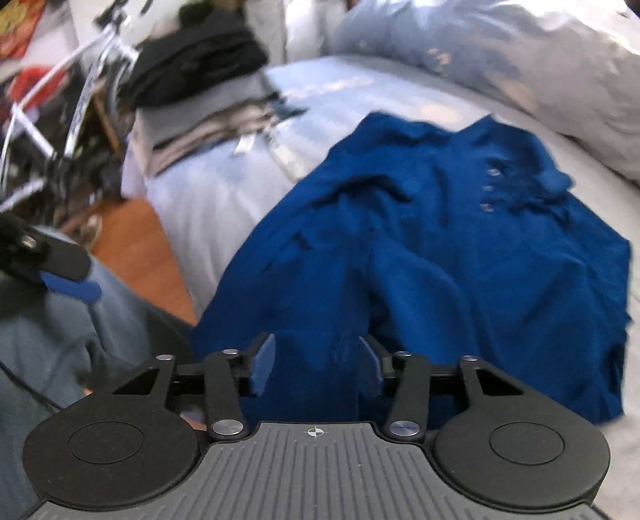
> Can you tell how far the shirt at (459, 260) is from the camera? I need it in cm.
22.9 centimeters
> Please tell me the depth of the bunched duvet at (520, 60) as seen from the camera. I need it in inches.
15.8 inches
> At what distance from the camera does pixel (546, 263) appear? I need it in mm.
214 millimeters
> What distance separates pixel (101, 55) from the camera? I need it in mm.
758 millimeters
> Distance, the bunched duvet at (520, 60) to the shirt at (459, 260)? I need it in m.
0.553 meters
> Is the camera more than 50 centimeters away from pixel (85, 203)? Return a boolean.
true
